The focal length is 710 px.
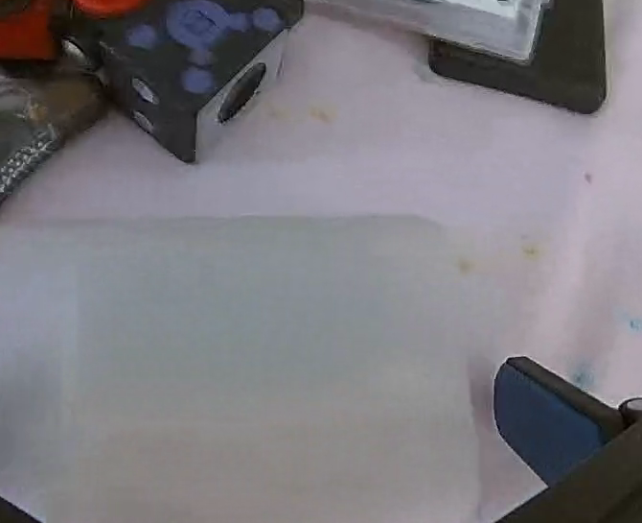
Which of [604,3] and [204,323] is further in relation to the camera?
[604,3]

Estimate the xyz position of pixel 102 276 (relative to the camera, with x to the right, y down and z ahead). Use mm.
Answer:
(-38, 3, 120)

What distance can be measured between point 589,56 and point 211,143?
0.356 ft

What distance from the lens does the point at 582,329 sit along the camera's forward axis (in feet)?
0.547

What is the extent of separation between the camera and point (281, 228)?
12.8 cm

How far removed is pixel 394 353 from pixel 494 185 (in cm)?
7.3

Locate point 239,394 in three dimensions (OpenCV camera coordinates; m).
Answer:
(-0.013, 0.022, 0.116)

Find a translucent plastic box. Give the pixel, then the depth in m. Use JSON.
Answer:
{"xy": [225, 361], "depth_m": 0.118}

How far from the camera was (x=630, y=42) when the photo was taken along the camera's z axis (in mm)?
200

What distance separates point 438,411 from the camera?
12.0 centimetres

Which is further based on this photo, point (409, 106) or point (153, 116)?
point (409, 106)

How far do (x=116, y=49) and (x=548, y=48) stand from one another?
0.116 m

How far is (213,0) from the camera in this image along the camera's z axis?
0.156m

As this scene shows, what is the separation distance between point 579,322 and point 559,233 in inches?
0.93

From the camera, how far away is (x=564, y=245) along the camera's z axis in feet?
0.571

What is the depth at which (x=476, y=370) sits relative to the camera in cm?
16.1

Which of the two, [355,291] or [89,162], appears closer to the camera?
[355,291]

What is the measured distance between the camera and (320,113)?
0.180m
